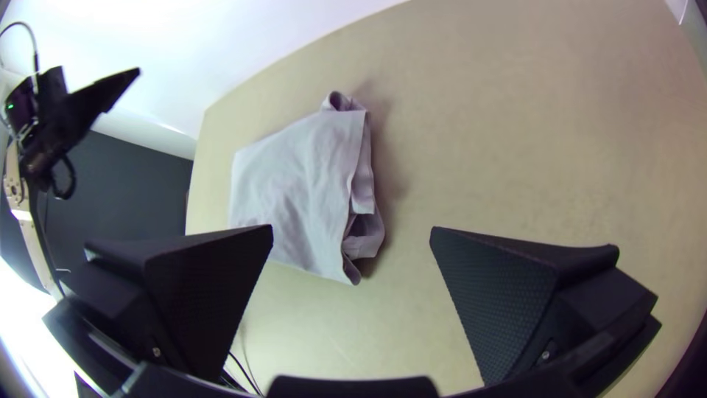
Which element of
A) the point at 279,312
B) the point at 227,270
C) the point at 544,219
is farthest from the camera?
the point at 279,312

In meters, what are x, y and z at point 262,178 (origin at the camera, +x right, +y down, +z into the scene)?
(-0.144, 0.017, 0.389)

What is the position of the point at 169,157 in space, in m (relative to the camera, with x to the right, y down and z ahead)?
(-1.258, -0.075, 1.417)

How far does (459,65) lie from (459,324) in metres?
0.29

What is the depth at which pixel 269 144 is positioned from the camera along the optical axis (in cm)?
37.8

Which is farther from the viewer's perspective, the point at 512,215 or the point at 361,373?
the point at 361,373

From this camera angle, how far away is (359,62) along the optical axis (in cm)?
36.4

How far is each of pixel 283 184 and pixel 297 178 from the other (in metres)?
0.04

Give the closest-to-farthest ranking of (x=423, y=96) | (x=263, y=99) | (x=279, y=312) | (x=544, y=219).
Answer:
1. (x=544, y=219)
2. (x=423, y=96)
3. (x=279, y=312)
4. (x=263, y=99)

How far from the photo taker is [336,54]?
400 mm

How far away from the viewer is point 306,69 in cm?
44.1

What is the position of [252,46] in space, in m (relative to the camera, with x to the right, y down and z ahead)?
(-0.218, -0.267, 0.482)

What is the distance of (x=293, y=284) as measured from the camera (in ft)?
1.13

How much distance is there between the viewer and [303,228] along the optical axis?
1.061ft

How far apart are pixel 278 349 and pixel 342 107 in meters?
0.40

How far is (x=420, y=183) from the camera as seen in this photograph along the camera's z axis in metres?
0.27

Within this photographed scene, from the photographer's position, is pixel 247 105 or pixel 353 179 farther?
pixel 247 105

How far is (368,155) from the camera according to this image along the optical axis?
293 millimetres

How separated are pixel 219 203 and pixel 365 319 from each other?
0.44m

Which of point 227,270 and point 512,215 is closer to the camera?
point 227,270

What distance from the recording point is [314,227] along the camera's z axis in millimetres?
304

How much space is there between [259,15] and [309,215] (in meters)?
0.38

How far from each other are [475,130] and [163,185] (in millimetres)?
1787
